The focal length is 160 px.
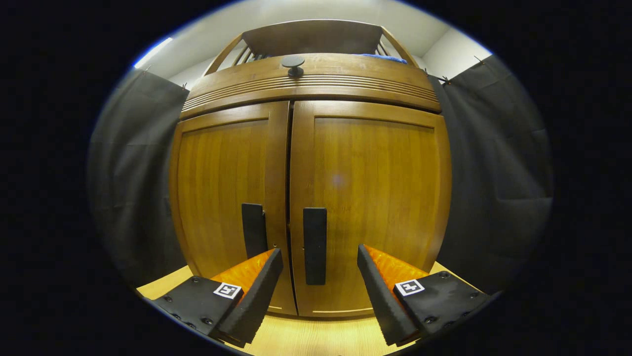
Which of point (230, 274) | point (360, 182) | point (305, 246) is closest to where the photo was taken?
point (230, 274)

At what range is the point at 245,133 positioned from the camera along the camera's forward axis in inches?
9.15

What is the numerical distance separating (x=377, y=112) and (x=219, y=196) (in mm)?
312

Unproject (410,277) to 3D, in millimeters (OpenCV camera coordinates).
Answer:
(64, 74, 75)

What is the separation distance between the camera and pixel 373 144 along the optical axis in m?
0.22

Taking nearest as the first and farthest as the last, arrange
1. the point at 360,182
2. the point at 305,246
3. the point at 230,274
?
the point at 230,274 < the point at 305,246 < the point at 360,182

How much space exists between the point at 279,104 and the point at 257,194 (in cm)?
17.3

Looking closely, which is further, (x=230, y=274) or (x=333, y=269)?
(x=333, y=269)

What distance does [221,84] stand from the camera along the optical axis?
23.1 cm

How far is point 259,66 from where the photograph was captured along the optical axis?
232 millimetres

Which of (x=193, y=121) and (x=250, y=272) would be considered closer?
(x=250, y=272)

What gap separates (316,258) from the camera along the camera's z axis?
20.0 centimetres

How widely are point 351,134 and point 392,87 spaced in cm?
15.2

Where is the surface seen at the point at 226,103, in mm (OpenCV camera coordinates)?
(-171, -168, 228)

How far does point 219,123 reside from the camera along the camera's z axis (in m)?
0.23

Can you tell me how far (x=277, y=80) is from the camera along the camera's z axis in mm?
231

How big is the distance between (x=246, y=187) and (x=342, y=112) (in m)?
0.20

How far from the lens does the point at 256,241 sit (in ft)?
0.66

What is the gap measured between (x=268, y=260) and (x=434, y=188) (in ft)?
0.89

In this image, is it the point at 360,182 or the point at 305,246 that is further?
the point at 360,182

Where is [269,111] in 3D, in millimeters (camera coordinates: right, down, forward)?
(-80, -132, 231)

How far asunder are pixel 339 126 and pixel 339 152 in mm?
47

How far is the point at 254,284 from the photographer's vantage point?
78mm
